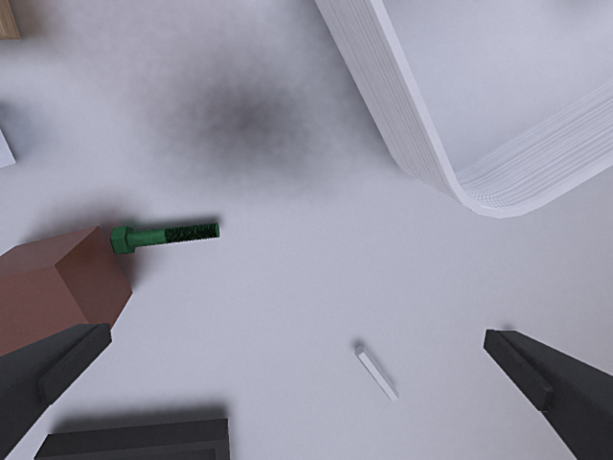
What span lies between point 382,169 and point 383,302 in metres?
0.083

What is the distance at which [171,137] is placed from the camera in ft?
0.505

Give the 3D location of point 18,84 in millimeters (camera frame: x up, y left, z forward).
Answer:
(59, 117, 138)

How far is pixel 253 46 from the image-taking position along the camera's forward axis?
14.4 cm

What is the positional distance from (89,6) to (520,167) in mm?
190

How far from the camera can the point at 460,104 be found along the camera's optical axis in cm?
16.3

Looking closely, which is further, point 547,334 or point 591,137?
point 547,334

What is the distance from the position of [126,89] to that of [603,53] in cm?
22.3

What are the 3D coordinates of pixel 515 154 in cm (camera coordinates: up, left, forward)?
(3.6, -9.9, 16.0)

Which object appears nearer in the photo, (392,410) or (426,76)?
(426,76)

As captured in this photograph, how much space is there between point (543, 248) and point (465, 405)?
13.3cm

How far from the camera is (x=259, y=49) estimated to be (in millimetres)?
145

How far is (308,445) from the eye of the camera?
0.247 metres

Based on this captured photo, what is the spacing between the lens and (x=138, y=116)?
0.149 m

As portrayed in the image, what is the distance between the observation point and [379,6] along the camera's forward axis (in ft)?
0.314

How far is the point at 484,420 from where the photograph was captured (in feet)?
0.869

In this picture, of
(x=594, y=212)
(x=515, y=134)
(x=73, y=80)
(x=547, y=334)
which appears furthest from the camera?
(x=547, y=334)
